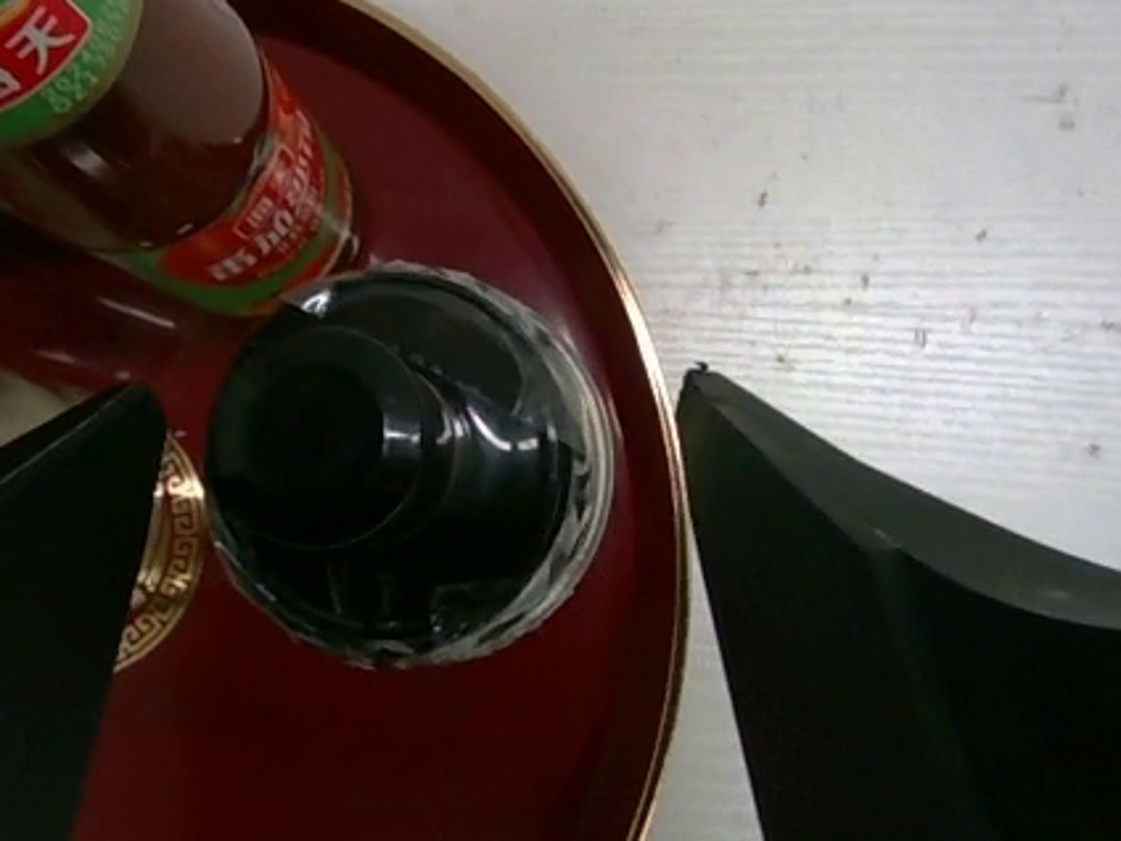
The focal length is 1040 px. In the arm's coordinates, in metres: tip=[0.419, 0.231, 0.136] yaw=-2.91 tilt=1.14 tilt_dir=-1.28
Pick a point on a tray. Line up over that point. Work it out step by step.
Tray: pixel (268, 768)
Where the gripper would land: (416, 403)
Gap right in the picture ≈ -0.057 m
Gap up in the picture ≈ -0.069 m
Picture right, in the arm's axes = (cos(yaw), sin(yaw)) = (cos(-2.91), sin(-2.91)) = (-0.973, -0.230)
Picture up, in the arm's axes = (-sin(yaw), cos(yaw)) = (0.230, -0.973)
Move = gap right × picture right + gap up × picture up = -0.057 × (-0.973, -0.230) + (-0.069) × (0.230, -0.973) = (0.040, 0.080) m
Target = tip + move = (0.419, 0.231) + (0.040, 0.080) = (0.459, 0.311) m
Distance to move = √(0.040² + 0.080²) = 0.089 m
Already lined up (within 0.02 m)? 0.089 ≥ 0.02, so no
